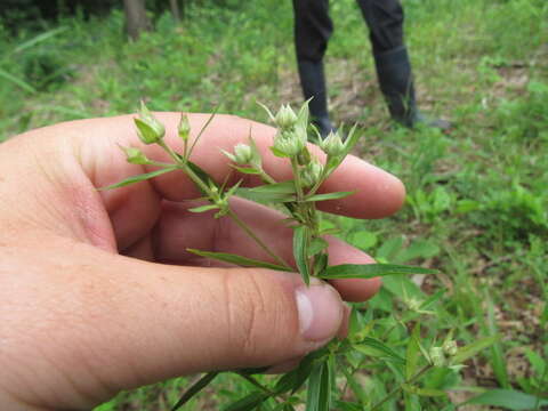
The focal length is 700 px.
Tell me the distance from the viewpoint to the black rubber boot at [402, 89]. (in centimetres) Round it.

Approx. 260 cm

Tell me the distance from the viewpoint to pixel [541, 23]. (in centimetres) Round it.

Approx. 315 cm

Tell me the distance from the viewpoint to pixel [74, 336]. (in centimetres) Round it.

Approx. 96 cm

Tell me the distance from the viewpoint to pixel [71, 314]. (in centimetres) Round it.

Approx. 96 cm

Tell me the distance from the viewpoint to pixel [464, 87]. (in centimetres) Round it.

Approx. 281 cm

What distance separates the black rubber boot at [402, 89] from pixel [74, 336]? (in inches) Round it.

Approx. 75 in

